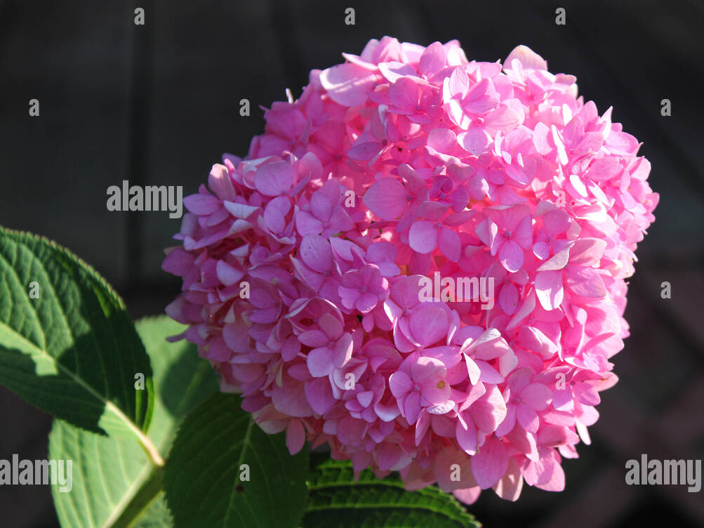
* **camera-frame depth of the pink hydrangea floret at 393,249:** 0.422 m
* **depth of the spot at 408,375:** 0.414 m
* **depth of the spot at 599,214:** 0.428 m
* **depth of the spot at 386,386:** 0.421 m
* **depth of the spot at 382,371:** 0.421 m
